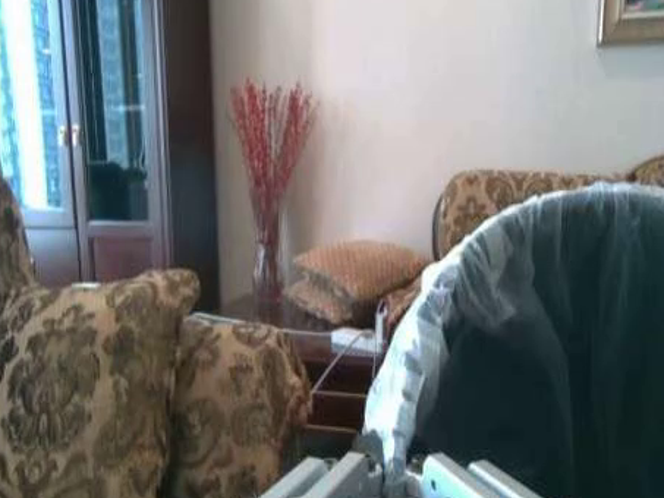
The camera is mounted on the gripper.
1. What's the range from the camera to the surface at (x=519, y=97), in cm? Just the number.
211.8
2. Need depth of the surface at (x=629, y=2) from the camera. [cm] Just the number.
197.6
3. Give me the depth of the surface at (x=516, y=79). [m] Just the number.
2.119
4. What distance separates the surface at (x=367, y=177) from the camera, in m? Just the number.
2.311
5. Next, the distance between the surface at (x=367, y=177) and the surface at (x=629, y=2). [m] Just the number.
1.253
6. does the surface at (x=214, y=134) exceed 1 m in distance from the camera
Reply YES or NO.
YES
